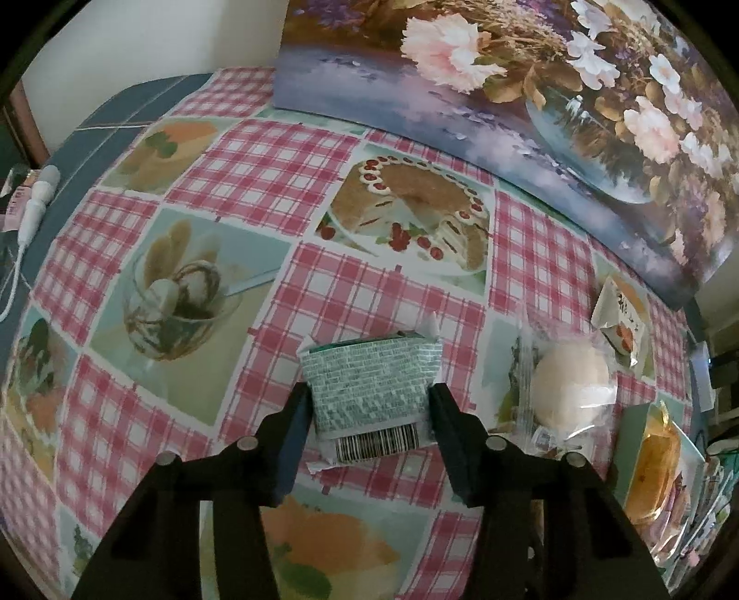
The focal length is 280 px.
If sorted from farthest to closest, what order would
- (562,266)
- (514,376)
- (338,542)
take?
(562,266) > (514,376) > (338,542)

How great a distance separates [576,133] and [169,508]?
1.080 ft

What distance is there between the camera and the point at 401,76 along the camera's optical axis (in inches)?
6.83

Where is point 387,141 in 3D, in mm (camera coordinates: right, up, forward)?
(17, 157, 217)

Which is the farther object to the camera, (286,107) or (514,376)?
(286,107)

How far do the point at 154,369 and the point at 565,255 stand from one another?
0.317 meters

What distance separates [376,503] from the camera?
122 millimetres

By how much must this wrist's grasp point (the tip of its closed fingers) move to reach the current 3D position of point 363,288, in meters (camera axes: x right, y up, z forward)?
(-0.003, 0.051, 0.030)

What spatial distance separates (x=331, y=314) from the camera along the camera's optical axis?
0.153 meters

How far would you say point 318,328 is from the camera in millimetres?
149

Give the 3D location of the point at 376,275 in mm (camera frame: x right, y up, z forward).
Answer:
(5, 24, 165)

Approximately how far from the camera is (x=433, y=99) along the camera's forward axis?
0.602ft

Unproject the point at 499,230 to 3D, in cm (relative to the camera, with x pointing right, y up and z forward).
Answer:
(10.3, 6.8, 19.7)

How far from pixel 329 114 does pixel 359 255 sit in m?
0.164

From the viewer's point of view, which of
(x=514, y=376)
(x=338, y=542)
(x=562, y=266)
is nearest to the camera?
(x=338, y=542)

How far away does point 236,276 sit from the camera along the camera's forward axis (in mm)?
152

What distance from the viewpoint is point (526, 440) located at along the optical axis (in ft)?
0.471

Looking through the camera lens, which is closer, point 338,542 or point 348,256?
point 338,542

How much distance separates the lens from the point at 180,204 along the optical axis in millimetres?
163

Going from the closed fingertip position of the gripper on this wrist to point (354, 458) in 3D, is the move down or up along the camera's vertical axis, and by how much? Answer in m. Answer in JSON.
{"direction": "down", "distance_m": 0.023}

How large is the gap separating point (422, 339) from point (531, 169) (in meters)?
0.207

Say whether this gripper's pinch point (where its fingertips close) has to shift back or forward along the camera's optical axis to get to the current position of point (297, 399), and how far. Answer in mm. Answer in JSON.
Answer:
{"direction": "back", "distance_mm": 30}

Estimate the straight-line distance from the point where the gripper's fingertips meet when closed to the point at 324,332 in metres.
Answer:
0.040

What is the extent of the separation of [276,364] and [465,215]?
167mm

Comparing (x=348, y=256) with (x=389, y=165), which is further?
(x=389, y=165)

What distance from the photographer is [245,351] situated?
139 mm

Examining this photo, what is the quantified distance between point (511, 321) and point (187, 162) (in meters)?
0.283
